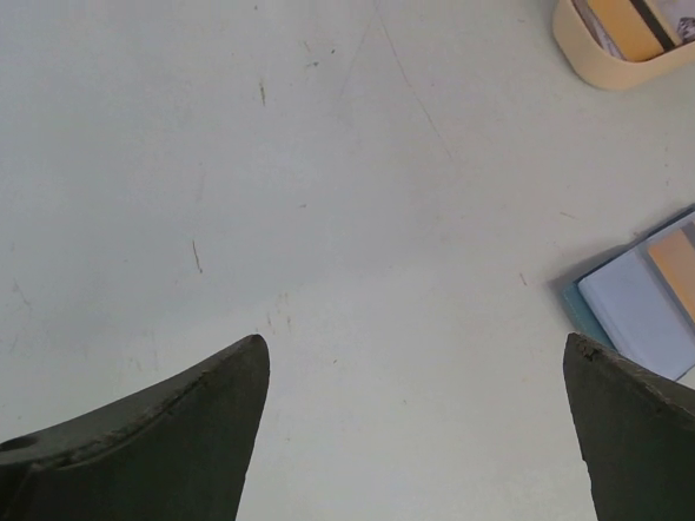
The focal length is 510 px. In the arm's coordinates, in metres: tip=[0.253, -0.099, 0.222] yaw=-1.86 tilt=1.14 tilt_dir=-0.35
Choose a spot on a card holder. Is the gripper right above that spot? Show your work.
Card holder: at (610, 73)
Going straight down, the gripper lands at: (384, 387)
Gap right in the image ≈ 0.179 m
Gap up in the image ≈ 0.246 m
Image right, in the arm's axes = (cos(yaw), sin(yaw)) = (cos(-1.86), sin(-1.86)) = (-0.285, -0.958)
Image up, in the arm's axes = (-sin(yaw), cos(yaw)) = (0.958, -0.285)
Move = gap right * image right + gap up * image up = 0.179 * (-0.285, -0.958) + 0.246 * (0.958, -0.285) = (0.185, -0.242) m
New position = tip + move = (0.253, -0.099) + (0.185, -0.242) = (0.438, -0.341) m
Length of the move = sqrt(0.185^2 + (-0.242)^2) = 0.305 m
Lined up (within 0.02 m)? 0.305 >= 0.02, so no
